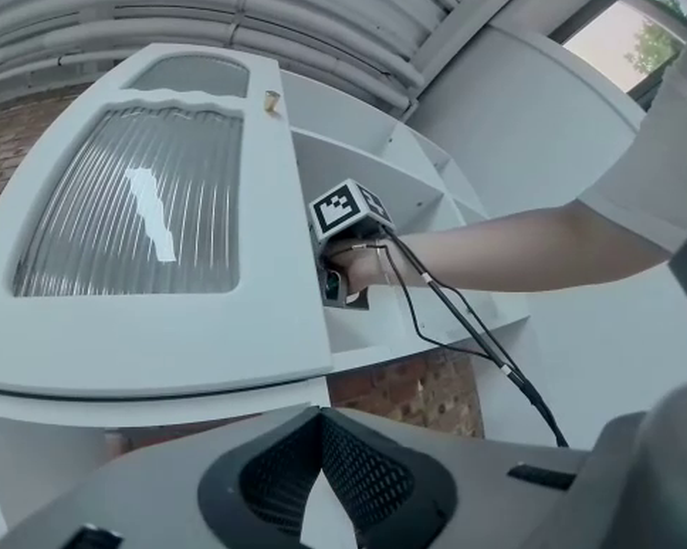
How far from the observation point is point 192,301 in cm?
11.4

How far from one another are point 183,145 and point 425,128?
148.0 cm

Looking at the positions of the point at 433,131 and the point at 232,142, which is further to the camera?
the point at 433,131

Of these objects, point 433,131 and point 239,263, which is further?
point 433,131

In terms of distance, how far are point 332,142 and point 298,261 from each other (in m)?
0.257

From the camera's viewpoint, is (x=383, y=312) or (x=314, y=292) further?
(x=383, y=312)

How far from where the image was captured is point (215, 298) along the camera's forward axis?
0.123 m

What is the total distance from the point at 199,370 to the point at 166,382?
0.78 inches

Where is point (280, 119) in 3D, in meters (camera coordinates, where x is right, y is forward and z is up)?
(-0.079, 0.250, 0.209)

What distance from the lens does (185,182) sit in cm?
15.7

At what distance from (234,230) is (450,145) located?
1.358m

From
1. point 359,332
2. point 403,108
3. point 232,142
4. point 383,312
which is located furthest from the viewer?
point 403,108

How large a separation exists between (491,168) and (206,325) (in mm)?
1276

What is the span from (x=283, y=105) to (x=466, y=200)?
70.6 centimetres

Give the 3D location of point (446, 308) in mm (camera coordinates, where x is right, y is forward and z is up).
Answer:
(244, 482, -76)

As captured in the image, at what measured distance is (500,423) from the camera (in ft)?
1.818

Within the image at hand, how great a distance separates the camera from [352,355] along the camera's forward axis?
6.87 inches

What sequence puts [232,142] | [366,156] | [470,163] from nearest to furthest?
1. [232,142]
2. [366,156]
3. [470,163]

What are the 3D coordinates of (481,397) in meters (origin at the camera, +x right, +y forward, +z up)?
(0.507, 0.629, -0.425)

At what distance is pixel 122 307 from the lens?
8.8cm

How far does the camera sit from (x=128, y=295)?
93 mm

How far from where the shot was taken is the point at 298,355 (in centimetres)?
13.3

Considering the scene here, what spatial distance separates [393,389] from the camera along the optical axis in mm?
560
